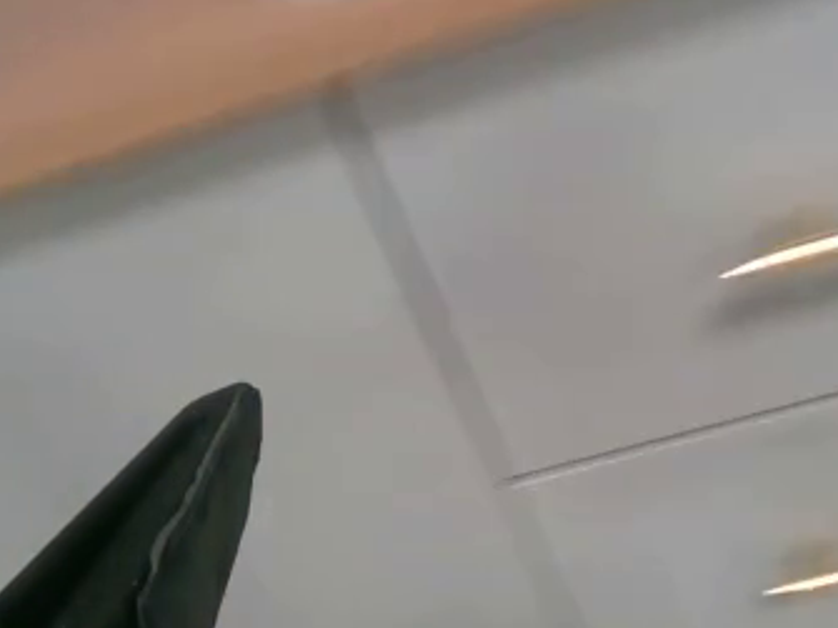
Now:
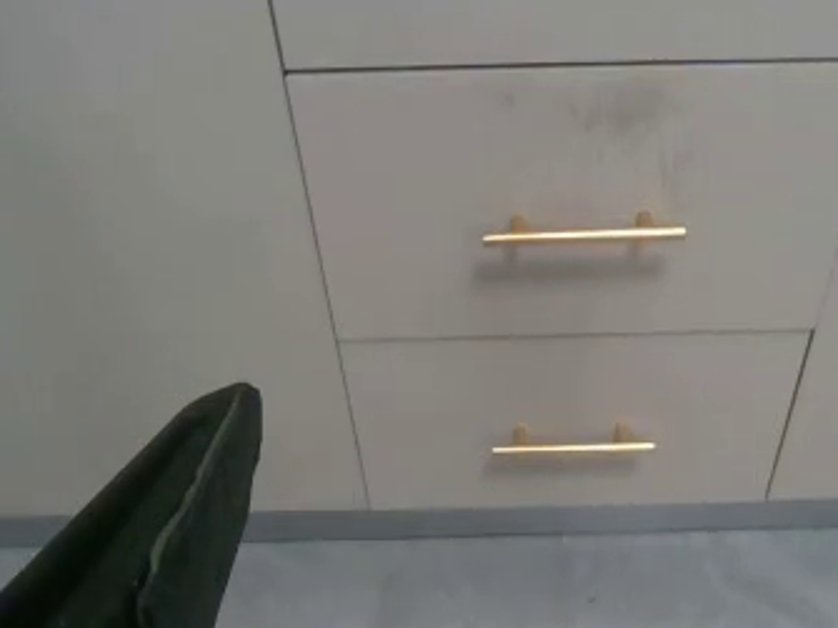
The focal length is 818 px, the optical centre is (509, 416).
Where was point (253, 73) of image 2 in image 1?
[500, 538]
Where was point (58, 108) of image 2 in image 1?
[289, 617]
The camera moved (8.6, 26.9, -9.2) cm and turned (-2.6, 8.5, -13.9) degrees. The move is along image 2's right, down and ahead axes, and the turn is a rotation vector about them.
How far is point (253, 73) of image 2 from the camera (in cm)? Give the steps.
Same point in image 1: (500, 538)
Lens distortion: small
With the camera's turn undone = (500, 538) rotated by (2.6, -8.5, 13.9) degrees = (354, 482)
Parallax in y = 482 − 73 = 409 px
Pixels from centre = 482 − 416 = 66 px
Depth = (focal length × move down − pixels from centre × move ahead) / parallax = (818 × 26.9 − 66 × (-9.2)) / 409 = (22004.2 − (-607.2)) / 409 = 22611.4 / 409 = 55.3 cm
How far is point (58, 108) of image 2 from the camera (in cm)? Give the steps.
Same point in image 1: (289, 617)
Lens distortion: small
With the camera's turn undone = (289, 617) rotated by (2.6, -8.5, 13.9) degrees = (116, 512)
Parallax in y = 512 − 108 = 404 px
Pixels from centre = 512 − 416 = 96 px
Depth = (focal length × move down − pixels from centre × move ahead) / parallax = (818 × 26.9 − 96 × (-9.2)) / 404 = (22004.2 − (-883.2)) / 404 = 22887.4 / 404 = 56.7 cm
